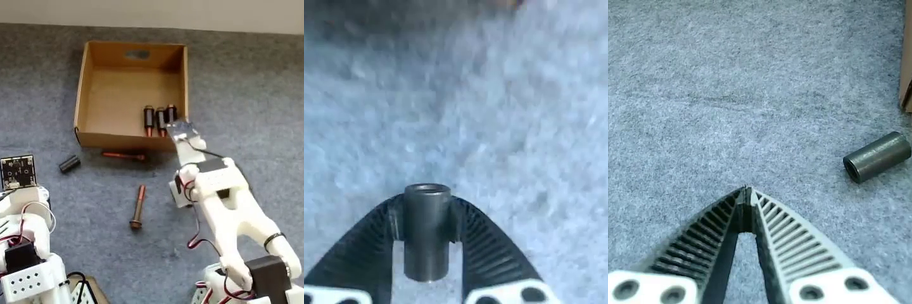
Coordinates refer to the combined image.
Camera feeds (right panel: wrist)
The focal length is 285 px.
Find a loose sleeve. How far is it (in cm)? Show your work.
Pixel: (877, 156)
Opposite edges: (871, 143), (884, 170)
Size in the image = √((884 − 871)² + (170 − 143)²) = 30 px
Actual size ≈ 1.6 cm
Distance from the camera = focal length × actual size ÷ size in the image = 285 × 1.6 ÷ 30 = 15.2 cm
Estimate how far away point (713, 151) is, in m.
0.194
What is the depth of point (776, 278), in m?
0.079
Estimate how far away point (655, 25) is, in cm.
26.6
